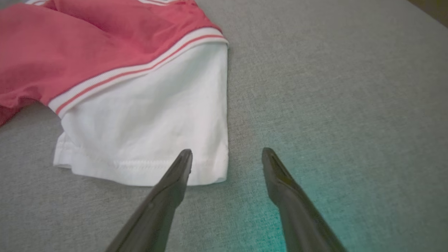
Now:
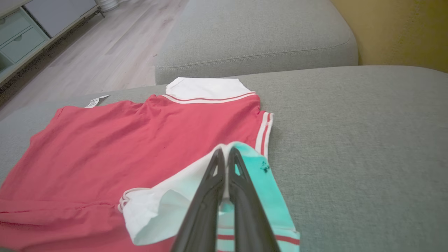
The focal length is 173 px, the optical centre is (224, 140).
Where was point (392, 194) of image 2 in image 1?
[254, 8]
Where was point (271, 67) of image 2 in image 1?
out of view
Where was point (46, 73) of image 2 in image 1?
out of view
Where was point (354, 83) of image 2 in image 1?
out of view
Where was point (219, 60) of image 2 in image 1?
out of view
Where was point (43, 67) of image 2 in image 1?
out of view
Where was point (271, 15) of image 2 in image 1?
out of view
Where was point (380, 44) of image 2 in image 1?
out of view
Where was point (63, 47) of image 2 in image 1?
out of view
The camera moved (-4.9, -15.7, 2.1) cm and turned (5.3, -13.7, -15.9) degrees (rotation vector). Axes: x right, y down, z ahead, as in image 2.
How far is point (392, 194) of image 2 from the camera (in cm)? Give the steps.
In image 1: (254, 8)
Lens distortion: too large to triangulate
Depth by eye ~ 15.7 cm
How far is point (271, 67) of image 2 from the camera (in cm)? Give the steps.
In image 1: out of view, so can't triangulate
Depth by eye ~ 42.2 cm
